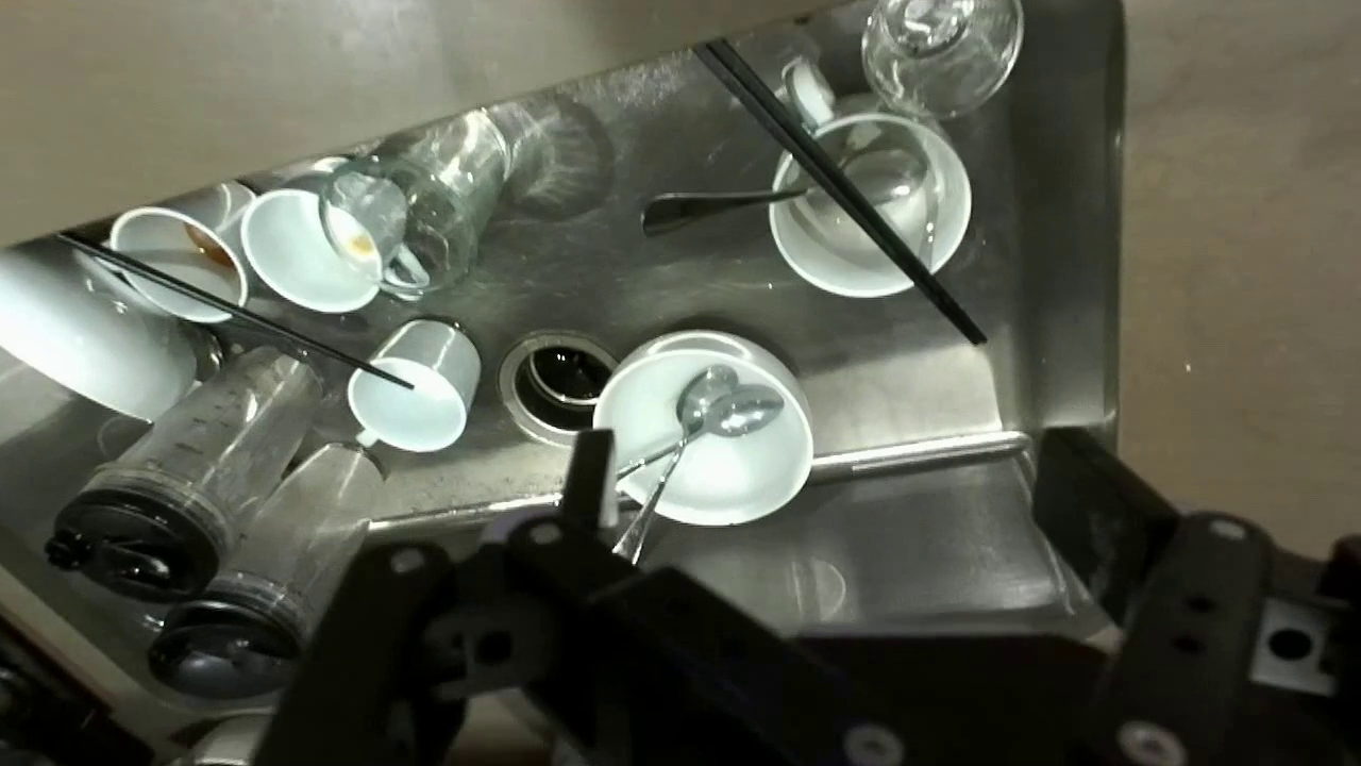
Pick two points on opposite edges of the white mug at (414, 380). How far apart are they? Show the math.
Real span: about 9.7 cm
Endpoints: (406, 450), (421, 320)
Span in the image = sqrt((421 - 406)^2 + (450 - 320)^2) = 131 px
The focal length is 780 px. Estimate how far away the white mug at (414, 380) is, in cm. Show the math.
Distance = focal length * real span / span in the image = 780 * 9.7 / 131 = 57.8 cm
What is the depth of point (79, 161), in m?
0.345
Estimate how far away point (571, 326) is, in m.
0.597
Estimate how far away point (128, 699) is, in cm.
64.7
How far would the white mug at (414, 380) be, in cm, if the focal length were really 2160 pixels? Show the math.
Distance = focal length * real span / span in the image = 2160 * 9.7 / 131 = 159.9 cm
